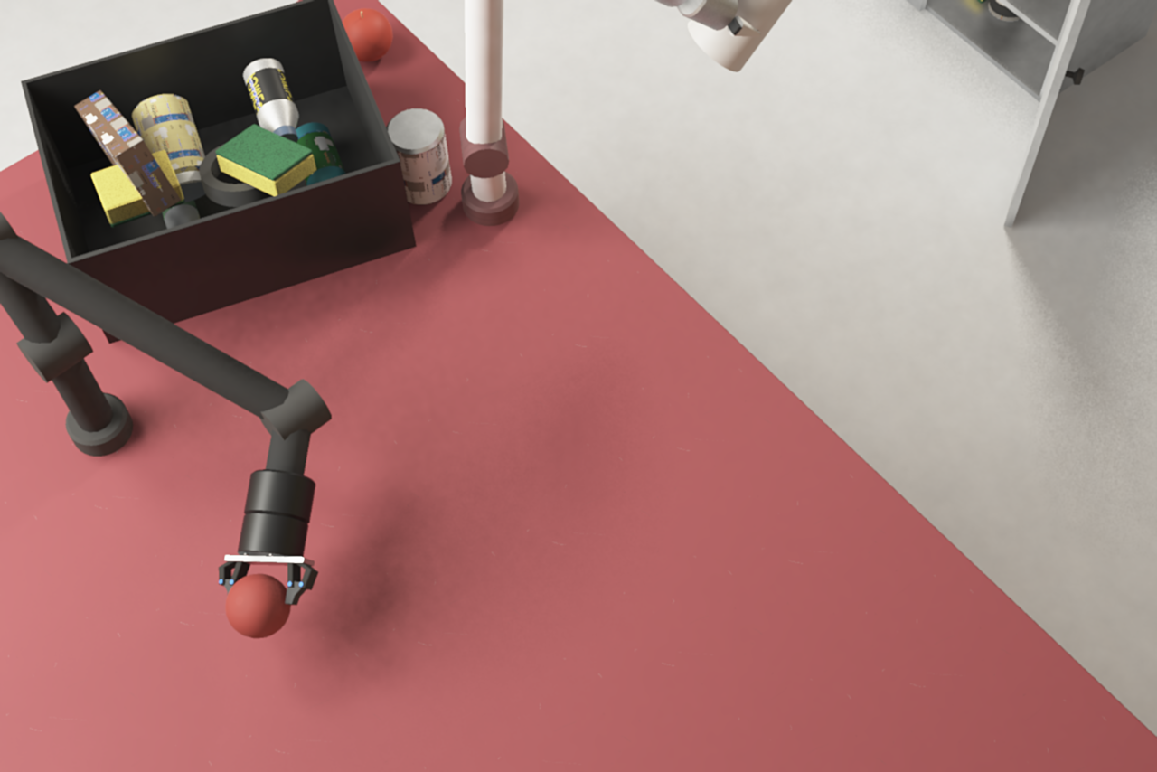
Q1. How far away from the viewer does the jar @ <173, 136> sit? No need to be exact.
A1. 1.9 meters

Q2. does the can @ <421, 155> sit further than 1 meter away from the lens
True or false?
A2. True

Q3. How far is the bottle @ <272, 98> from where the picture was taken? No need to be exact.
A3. 1.9 meters

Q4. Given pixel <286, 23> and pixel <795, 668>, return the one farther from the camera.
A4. Pixel <286, 23>

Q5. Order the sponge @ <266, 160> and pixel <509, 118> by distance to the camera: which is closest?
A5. The sponge @ <266, 160>

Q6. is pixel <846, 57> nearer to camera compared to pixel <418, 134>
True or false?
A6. False

